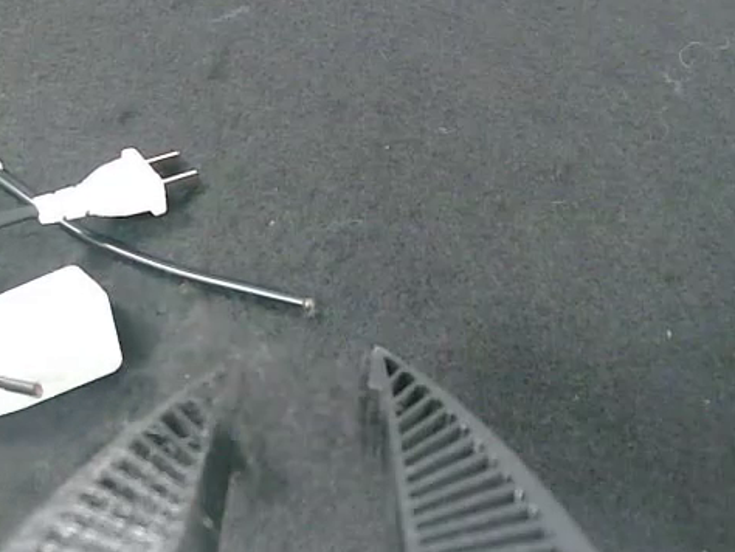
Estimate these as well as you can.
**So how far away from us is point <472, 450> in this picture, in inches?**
About 4.3 in.

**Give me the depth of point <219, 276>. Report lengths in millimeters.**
About 217 mm.

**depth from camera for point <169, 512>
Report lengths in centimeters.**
About 9.4 cm.

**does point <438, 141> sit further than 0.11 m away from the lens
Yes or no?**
Yes.

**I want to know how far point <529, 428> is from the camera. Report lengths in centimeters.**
About 19.3 cm.

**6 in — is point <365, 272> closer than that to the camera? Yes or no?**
No.

